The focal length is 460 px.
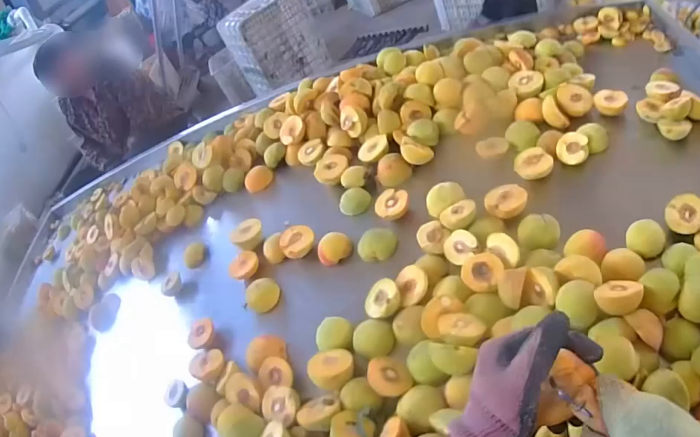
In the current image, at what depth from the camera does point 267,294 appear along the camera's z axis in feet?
2.43

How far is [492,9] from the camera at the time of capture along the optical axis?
4.836 feet

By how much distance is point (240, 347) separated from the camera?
0.73 metres

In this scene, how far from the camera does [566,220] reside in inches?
26.14

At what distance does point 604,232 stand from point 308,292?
494 millimetres

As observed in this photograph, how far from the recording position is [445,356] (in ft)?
1.59

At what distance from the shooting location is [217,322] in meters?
0.82

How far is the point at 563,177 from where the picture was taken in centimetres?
69.2

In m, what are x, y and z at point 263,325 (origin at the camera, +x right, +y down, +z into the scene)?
(-0.150, 0.174, 0.742)

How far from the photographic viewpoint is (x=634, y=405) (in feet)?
0.81

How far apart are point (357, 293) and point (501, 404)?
18.17 inches

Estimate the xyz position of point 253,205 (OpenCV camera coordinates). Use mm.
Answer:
(-219, -30, 1005)

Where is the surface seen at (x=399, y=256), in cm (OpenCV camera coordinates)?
(8.2, 6.3, 75.4)

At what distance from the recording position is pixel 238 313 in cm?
79.1
